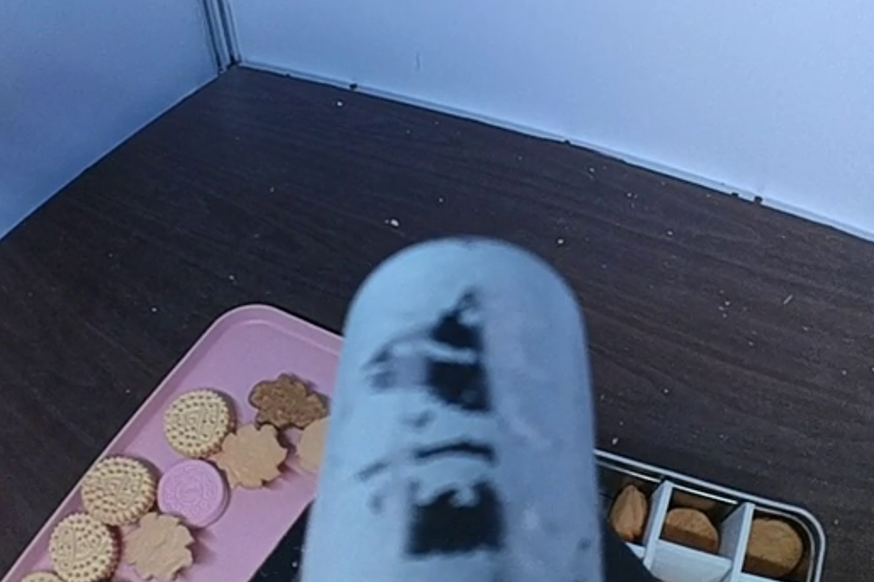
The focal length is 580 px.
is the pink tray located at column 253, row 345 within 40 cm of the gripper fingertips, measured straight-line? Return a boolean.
True
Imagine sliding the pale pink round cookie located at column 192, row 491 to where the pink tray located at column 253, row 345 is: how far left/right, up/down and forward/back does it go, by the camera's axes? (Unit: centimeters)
1.5 cm to the right; 7.2 cm up; 9.1 cm forward
